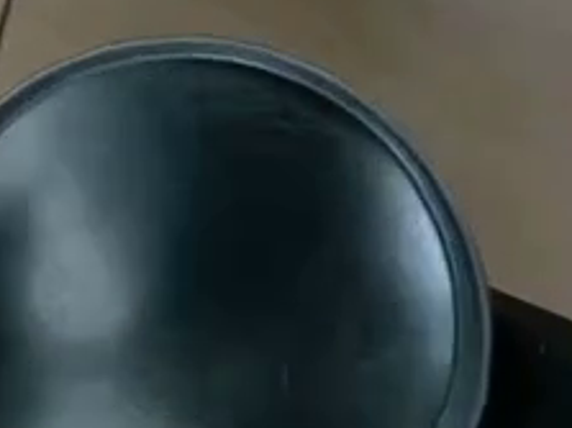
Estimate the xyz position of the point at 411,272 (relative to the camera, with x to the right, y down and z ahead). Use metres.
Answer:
(0.013, 0.006, 0.093)

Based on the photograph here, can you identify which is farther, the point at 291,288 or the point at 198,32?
the point at 198,32

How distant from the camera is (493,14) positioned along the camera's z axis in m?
0.193

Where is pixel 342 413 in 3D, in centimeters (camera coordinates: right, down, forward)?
(0.6, 2.1, 9.3)

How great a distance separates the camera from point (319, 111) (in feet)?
0.305

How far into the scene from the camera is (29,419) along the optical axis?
9.1 cm

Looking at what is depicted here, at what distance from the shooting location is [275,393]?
93mm

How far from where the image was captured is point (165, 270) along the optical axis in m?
0.092

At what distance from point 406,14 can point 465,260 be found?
113 millimetres

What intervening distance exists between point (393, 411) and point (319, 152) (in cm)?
2.9

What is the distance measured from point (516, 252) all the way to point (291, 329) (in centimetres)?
11.9

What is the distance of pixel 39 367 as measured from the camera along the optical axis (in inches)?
3.59

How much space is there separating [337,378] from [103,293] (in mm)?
27

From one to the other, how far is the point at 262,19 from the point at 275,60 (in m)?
0.109

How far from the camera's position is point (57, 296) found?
9.1 cm

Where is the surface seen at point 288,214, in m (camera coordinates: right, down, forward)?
(0.000, 0.000, 0.093)

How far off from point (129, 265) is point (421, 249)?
32 mm

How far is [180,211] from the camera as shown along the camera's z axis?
0.092 m

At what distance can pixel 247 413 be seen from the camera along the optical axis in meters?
0.093

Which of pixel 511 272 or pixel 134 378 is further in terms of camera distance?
pixel 511 272
